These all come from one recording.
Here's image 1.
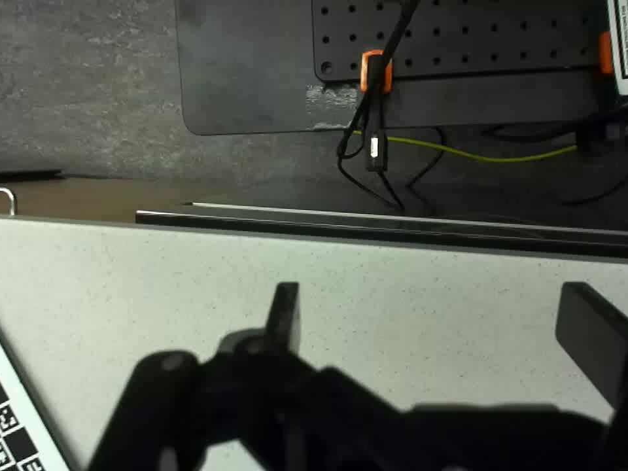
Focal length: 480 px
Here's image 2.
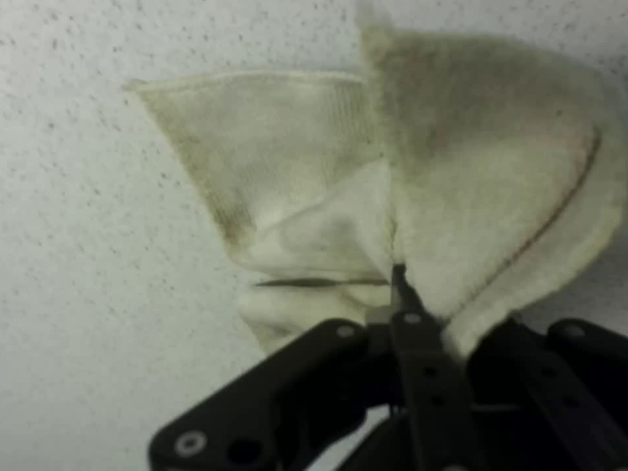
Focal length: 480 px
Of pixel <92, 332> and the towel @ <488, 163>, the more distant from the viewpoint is pixel <92, 332>.
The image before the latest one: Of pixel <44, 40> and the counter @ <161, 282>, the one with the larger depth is pixel <44, 40>.
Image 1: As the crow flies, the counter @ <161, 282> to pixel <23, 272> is fifteen centimetres.
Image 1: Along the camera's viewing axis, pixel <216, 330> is forty-seven centimetres out.
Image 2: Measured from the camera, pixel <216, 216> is twenty-two centimetres away.
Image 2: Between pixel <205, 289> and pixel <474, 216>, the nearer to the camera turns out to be pixel <474, 216>.
